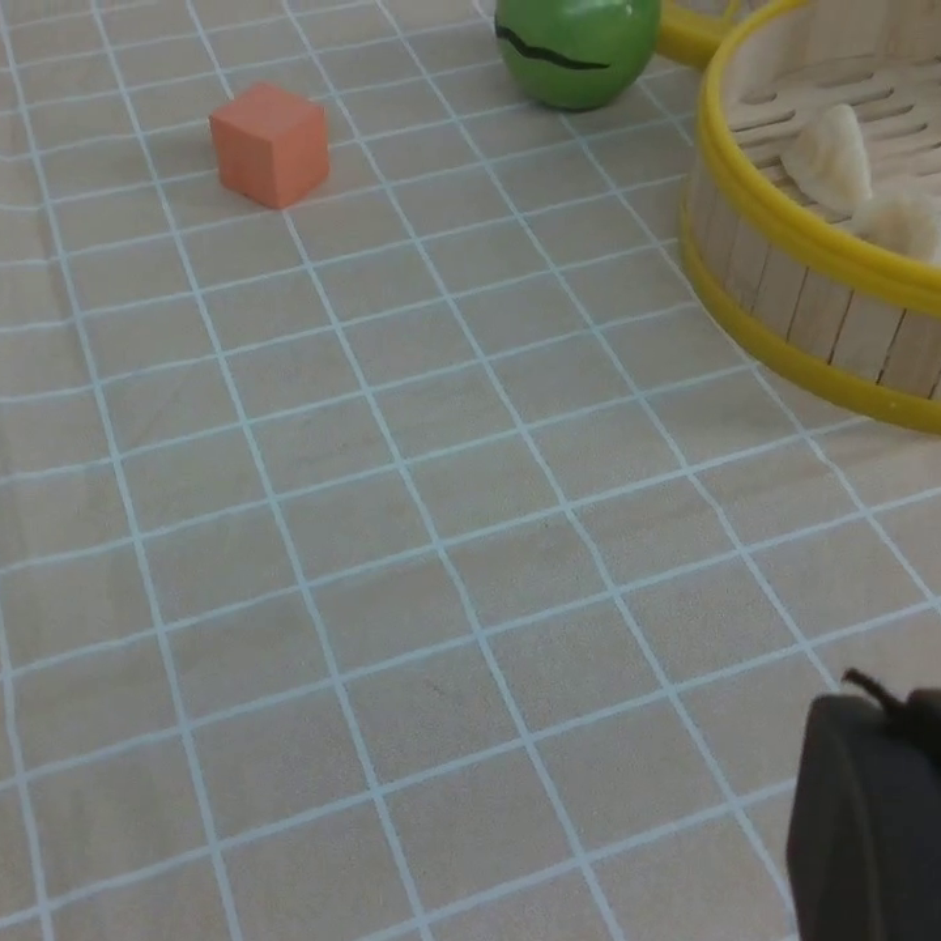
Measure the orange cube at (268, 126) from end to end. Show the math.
Actual span ≈ 5.5 cm
Edge pixels: (262, 82), (281, 208)
Span in pixels = √((281 − 262)² + (208 − 82)²) = 127 px
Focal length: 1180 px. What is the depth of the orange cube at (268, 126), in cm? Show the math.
Depth = focal length × actual span ÷ span in pixels = 1180 × 5.5 ÷ 127 = 51.1 cm
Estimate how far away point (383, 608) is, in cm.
38.0
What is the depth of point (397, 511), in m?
0.41
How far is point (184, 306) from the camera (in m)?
0.48
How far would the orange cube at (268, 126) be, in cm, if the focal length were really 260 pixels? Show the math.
Depth = focal length × actual span ÷ span in pixels = 260 × 5.5 ÷ 127 = 11.3 cm
